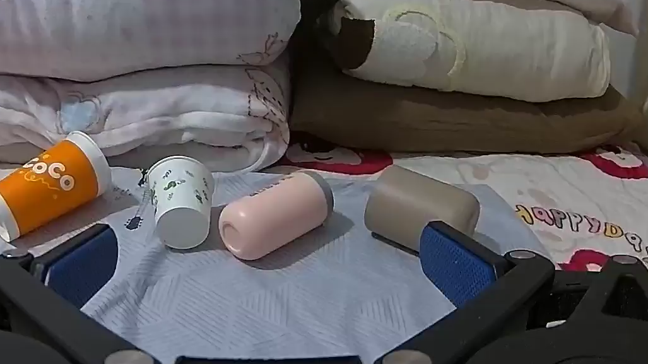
With the orange CoCo cup located at (70, 174) as reference, answer right or left: where is the pink tumbler in the image?
right
In the robot's view, is the pink tumbler wider than 10 cm? Answer yes or no.
no
With the white paper cup located at (179, 183) as the goal, is the required motion of the orange CoCo cup located at (70, 174) to the left or to the right in the image?
right
